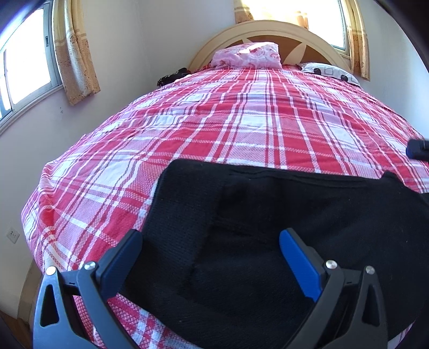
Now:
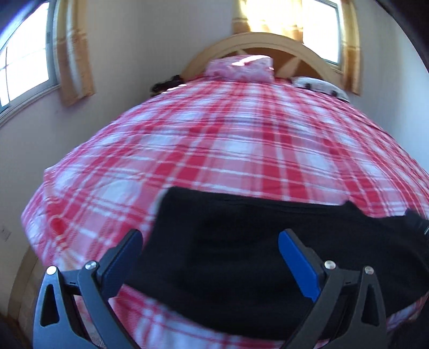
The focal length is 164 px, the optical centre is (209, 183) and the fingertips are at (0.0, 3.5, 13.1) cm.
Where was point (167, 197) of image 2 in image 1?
[170, 170]
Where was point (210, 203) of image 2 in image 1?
[223, 176]
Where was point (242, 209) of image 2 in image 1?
[264, 184]
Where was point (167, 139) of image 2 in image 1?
[172, 118]
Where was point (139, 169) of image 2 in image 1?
[139, 149]
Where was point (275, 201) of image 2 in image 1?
[306, 173]
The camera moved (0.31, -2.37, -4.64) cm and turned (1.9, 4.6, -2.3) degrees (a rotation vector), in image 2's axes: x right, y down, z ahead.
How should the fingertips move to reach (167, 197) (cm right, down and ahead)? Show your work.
In image 1: (170, 170)
Lens distortion: small
Corrected for the turn = (170, 170) rotated by (-1.9, -4.6, 2.3) degrees = (156, 173)
Shift in y = 173 - 197 = -24 px
Pixels from centre = 173 - 183 = -10 px
Depth = (focal length * move down - pixels from centre * move ahead) / shift = (164 * (-2.37) - (-10) * (-4.64)) / (-24) = (-388.68 - 46.4) / (-24) = -435.08 / (-24) = 18.1 cm
Right of the camera = (x - centre x) * depth / focal length = (167 - 209) * 18.1 / 164 = -4.6 cm
Down from the camera = (y - centre y) * depth / focal length = (197 - 183) * 18.1 / 164 = 1.5 cm
From the fingertips = (right, down, depth) - fingertips = (-4.6, 1.5, 18.1) - (0.0, 3.5, 13.1) = (-4.6, -2.0, 5.0) cm
Is that point where the fingertips would close? no
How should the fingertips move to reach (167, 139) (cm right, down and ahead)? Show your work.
In image 1: (172, 118)
Lens distortion: too large to triangulate
Depth by eye ≈ 34.2 cm
Right of the camera ≈ -9.3 cm
Down from the camera ≈ -9.6 cm
From the fingertips = (right, down, depth) - fingertips = (-9.3, -9.6, 34.2) - (0.0, 3.5, 13.1) = (-9.3, -13.1, 21.1) cm
Is that point where the fingertips would close? no
